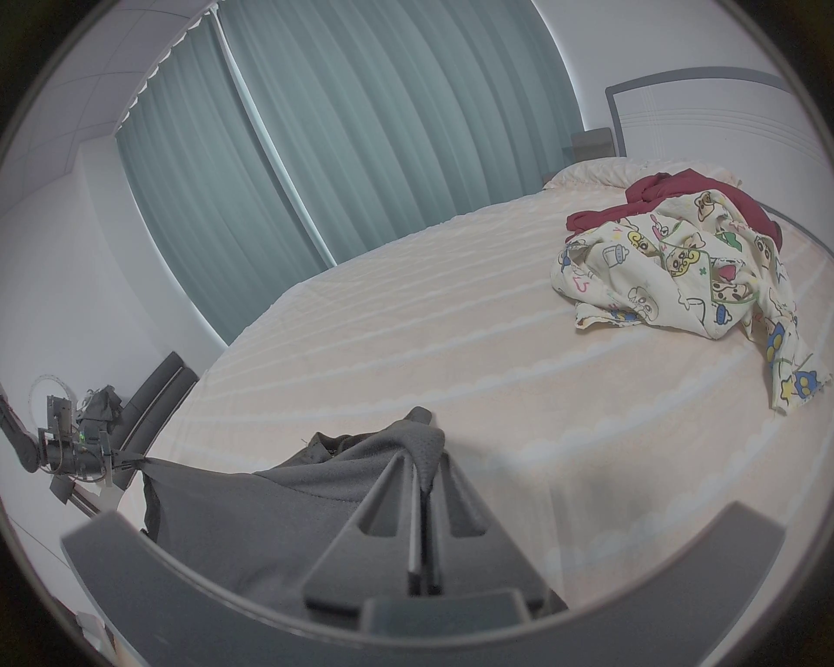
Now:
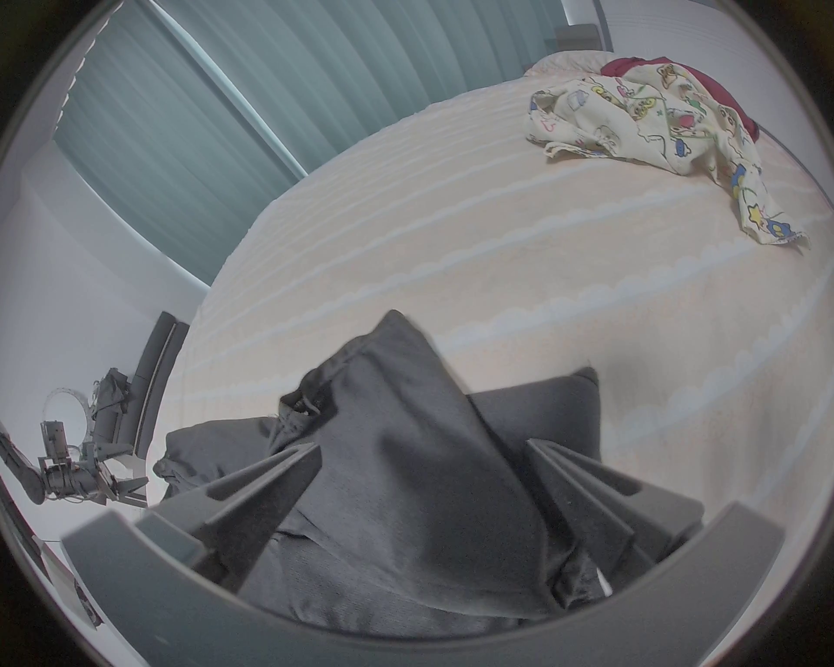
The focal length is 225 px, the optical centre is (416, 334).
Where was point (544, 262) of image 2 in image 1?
[561, 497]
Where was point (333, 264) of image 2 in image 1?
[338, 414]
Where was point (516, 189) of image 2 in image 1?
[542, 373]
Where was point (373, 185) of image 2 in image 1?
[392, 314]
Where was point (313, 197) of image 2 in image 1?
[334, 301]
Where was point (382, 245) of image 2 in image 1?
[391, 413]
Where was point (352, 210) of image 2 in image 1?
[367, 342]
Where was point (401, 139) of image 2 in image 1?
[425, 255]
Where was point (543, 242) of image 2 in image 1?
[565, 465]
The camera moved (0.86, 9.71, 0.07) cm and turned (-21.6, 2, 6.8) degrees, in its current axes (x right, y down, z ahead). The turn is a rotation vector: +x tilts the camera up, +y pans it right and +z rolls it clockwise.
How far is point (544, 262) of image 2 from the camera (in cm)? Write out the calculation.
In image 1: (561, 497)
Lens distortion: too large to triangulate
Estimated depth: about 14.4 cm
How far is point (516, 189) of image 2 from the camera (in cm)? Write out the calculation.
In image 1: (542, 373)
Lens distortion: too large to triangulate
Estimated depth: about 19.4 cm
